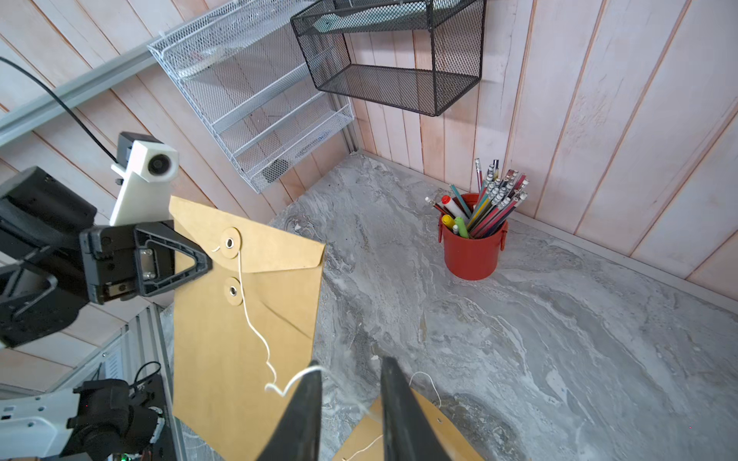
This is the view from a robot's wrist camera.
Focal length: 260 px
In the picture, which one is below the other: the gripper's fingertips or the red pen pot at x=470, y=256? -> In the picture, the gripper's fingertips are below the red pen pot at x=470, y=256.
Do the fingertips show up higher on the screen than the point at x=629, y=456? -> Yes.
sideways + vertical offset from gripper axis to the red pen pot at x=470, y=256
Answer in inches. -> It's 7.4 inches to the right and 5.6 inches down.
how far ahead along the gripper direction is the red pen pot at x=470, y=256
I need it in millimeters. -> Roughly 299 millimeters.
